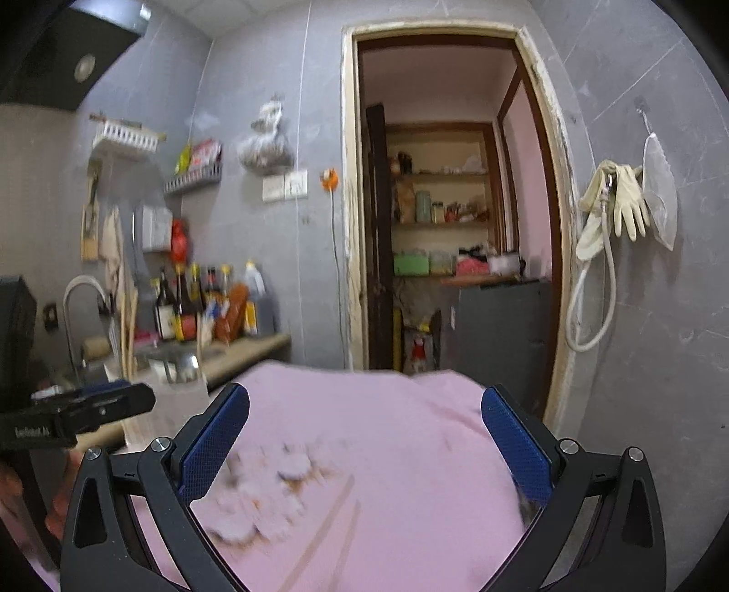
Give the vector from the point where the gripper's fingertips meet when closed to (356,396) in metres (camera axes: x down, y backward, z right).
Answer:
(0.122, -0.336, -0.009)

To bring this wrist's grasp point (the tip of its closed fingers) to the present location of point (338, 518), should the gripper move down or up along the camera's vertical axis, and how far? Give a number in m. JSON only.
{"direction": "down", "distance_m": 0.169}

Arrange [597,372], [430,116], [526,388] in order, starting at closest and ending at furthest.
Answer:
1. [597,372]
2. [526,388]
3. [430,116]

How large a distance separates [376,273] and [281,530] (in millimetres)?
1446

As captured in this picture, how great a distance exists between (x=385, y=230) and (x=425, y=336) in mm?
758

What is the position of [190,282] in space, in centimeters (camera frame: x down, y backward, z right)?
(-7.9, -88.6, -62.5)

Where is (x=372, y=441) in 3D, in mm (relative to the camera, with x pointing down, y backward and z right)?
(183, -340, 14)

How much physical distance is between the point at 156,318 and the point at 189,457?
1002mm

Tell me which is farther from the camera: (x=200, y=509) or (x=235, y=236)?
(x=235, y=236)

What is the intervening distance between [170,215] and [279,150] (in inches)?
19.81

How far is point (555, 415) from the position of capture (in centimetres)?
75.2

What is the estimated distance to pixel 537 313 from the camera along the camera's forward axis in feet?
3.559

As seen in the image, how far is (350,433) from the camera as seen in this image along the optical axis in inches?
14.29

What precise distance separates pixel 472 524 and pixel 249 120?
125.8 cm

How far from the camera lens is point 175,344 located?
78.9cm

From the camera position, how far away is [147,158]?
0.747 m

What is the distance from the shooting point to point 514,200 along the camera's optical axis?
1621mm

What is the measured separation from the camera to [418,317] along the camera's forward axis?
2154 millimetres

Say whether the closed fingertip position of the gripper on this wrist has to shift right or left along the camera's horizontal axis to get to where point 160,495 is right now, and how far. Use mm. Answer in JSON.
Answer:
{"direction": "left", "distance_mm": 50}

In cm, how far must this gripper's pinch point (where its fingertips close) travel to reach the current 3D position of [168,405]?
21.6

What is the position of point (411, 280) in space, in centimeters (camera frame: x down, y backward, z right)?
(-18.1, -213.9, 38.4)

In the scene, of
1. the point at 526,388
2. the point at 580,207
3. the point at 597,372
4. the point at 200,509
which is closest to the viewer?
the point at 200,509

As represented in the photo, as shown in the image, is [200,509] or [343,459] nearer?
[200,509]

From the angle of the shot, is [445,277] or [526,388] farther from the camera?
[445,277]

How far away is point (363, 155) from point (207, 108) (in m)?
0.808

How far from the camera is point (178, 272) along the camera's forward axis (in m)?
0.786

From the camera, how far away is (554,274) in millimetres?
807
